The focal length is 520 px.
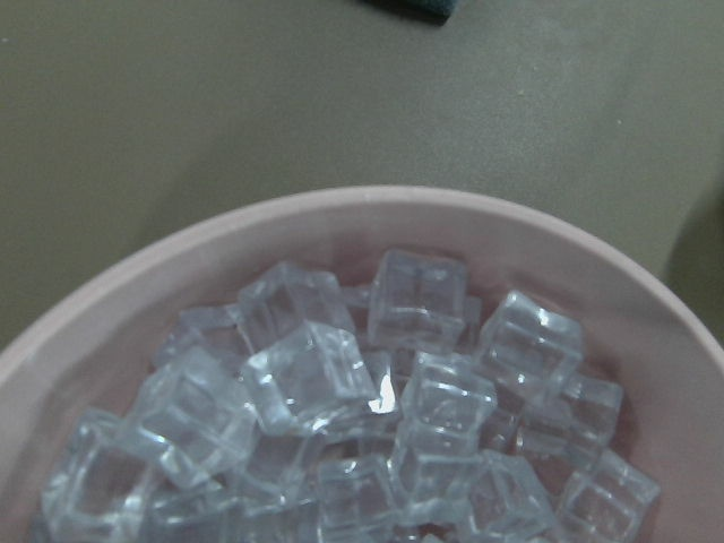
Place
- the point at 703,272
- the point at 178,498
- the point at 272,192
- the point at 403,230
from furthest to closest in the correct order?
the point at 703,272
the point at 272,192
the point at 403,230
the point at 178,498

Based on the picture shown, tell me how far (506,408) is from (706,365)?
0.249 feet

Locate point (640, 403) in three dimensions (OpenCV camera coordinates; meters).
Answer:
(0.094, 0.045, 0.177)

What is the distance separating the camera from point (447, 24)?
0.747 feet

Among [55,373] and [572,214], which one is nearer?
[55,373]

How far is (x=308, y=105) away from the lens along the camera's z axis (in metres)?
0.216

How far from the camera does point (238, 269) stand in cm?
16.4

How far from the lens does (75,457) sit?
0.141m

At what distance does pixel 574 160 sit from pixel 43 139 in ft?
0.714

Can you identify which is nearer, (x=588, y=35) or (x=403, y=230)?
(x=403, y=230)

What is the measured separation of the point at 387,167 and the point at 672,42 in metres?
0.150

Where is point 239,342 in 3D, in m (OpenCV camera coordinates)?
(-0.037, 0.022, 0.157)

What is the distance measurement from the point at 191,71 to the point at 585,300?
0.178 metres

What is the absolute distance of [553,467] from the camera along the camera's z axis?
16.3cm

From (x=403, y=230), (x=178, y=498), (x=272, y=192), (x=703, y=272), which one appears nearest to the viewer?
(x=178, y=498)

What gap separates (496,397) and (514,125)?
4.84 inches

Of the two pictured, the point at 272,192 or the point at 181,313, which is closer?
the point at 181,313

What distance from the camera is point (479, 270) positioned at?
0.184 metres

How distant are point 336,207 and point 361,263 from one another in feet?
0.067

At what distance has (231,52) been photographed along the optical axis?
0.214 meters

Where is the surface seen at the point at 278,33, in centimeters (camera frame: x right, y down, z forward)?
(-3.5, -9.9, 21.8)

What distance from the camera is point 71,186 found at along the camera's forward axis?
0.661ft

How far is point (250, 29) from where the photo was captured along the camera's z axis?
21.6 cm
